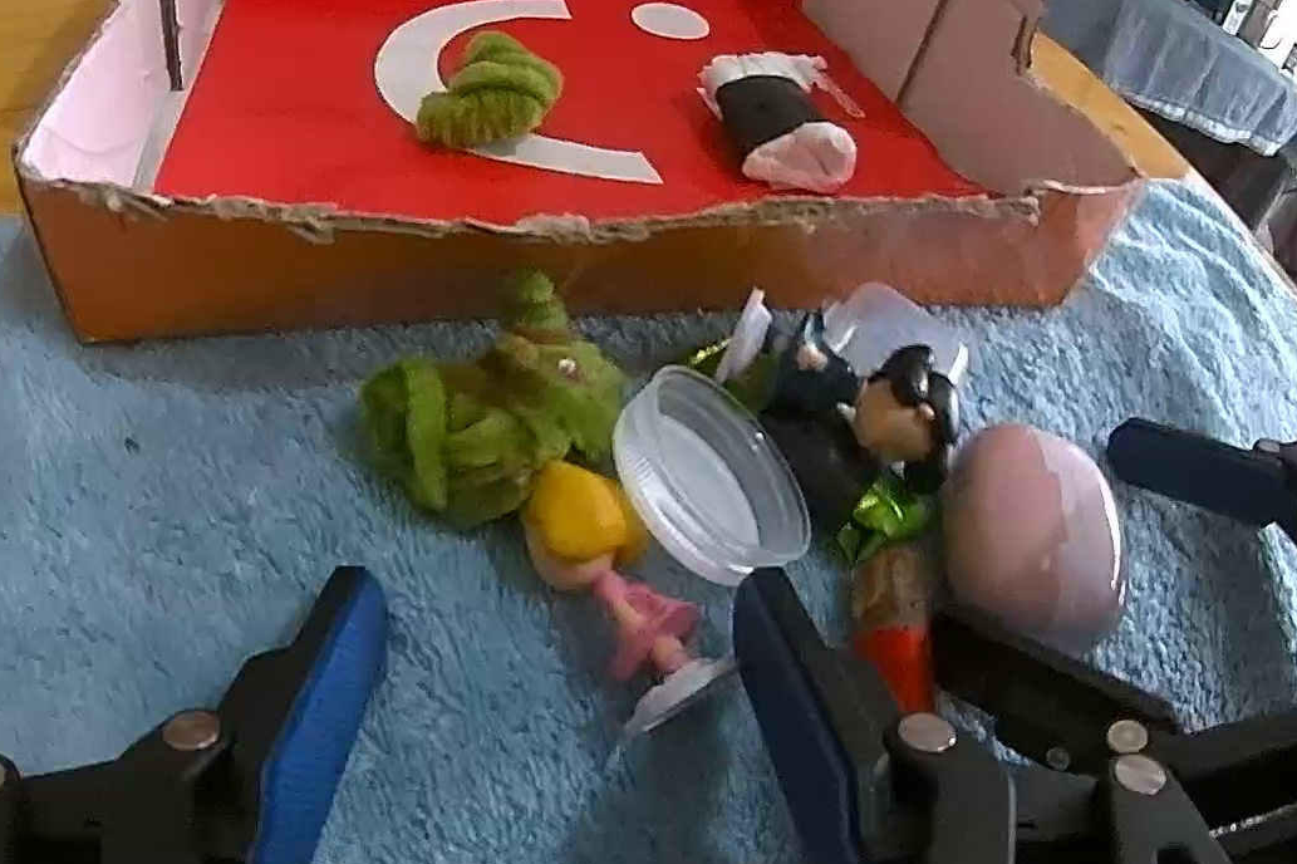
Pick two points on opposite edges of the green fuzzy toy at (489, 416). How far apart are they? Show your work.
Physical span ≈ 4.0 cm
Opposite edges: (398, 483), (589, 344)
Span in pixels = √((589 − 398)² + (483 − 344)²) = 236 px
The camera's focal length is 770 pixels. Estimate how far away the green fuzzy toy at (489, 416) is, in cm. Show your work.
Distance from the camera = focal length × physical span / span in pixels = 770 × 4.0 / 236 = 13.1 cm
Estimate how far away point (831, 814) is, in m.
0.069
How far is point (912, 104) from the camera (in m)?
0.271
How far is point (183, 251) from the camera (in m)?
0.123
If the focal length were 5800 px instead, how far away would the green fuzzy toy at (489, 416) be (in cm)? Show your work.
Distance from the camera = focal length × physical span / span in pixels = 5800 × 4.0 / 236 = 98.3 cm
